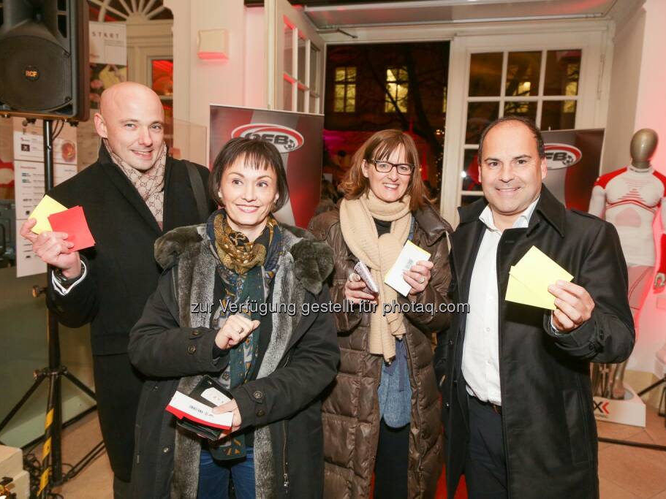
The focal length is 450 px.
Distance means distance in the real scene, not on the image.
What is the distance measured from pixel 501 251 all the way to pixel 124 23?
4.61 metres

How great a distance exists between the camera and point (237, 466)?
1383 mm

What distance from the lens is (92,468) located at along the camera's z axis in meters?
2.80

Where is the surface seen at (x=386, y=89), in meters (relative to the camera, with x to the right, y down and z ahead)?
(0.94, -2.81, 7.90)

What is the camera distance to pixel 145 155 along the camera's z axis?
1707 millimetres

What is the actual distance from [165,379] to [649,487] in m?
2.94

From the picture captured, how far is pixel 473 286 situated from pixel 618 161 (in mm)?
3397

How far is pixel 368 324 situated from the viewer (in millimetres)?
1778

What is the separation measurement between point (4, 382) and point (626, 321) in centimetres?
333

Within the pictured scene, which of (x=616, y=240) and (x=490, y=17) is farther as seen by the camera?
(x=490, y=17)

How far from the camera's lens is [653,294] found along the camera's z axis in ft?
12.7

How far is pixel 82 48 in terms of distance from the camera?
6.47 feet

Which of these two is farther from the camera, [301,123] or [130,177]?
[301,123]

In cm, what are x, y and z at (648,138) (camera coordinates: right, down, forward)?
(236, -83, 335)

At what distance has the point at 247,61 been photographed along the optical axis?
4.03m

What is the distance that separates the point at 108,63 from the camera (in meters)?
3.83

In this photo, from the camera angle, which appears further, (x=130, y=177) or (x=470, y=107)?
(x=470, y=107)

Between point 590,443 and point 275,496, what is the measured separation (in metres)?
0.97

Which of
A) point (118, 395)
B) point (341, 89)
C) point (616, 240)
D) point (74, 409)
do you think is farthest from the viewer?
point (341, 89)

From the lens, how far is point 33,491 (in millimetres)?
2535

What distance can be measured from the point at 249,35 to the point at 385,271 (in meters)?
3.11

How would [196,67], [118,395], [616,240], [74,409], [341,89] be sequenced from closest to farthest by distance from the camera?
[616,240], [118,395], [74,409], [196,67], [341,89]

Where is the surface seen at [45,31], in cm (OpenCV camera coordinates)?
(-120, -91, 190)
